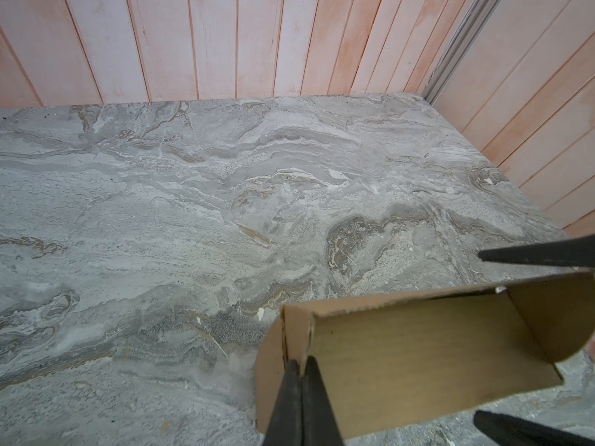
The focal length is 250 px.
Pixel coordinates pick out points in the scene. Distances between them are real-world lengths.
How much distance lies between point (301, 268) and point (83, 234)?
0.238 metres

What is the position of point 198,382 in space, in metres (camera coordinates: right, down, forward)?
(-0.087, 0.133, 0.221)

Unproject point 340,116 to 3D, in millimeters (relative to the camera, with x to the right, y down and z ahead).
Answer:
(90, -206, 521)

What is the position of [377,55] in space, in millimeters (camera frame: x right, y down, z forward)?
(177, -345, 554)

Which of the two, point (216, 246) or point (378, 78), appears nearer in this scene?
point (216, 246)

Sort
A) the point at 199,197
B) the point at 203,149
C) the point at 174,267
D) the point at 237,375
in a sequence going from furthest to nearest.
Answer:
1. the point at 203,149
2. the point at 199,197
3. the point at 174,267
4. the point at 237,375

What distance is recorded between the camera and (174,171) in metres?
0.344

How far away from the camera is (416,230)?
1.272ft

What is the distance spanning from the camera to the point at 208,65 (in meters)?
0.419

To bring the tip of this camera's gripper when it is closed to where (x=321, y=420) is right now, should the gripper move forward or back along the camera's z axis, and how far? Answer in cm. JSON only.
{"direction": "back", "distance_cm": 3.0}

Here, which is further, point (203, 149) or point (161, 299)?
point (203, 149)

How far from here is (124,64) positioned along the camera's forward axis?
369 millimetres

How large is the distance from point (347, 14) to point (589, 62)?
45.1 cm

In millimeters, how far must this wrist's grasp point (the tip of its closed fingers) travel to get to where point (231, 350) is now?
172

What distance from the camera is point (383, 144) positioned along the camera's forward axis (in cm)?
50.1

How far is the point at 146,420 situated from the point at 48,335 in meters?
0.111

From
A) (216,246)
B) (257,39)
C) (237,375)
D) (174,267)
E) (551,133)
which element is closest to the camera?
(237,375)

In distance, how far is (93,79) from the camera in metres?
0.365

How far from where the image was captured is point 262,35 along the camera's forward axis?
0.424 meters

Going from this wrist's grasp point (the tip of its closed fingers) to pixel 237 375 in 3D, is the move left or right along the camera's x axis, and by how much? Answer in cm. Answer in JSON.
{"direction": "left", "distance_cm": 5.7}

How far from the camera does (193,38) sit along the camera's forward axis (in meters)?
0.384

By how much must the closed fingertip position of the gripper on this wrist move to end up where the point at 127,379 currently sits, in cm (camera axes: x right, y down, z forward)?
(-14.5, 7.1, 11.7)

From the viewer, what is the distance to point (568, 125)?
49.2 centimetres

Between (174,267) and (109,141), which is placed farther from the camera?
(109,141)

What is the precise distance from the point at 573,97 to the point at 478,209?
288 millimetres

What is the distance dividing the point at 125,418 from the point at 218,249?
15.7cm

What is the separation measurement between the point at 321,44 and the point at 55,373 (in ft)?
1.856
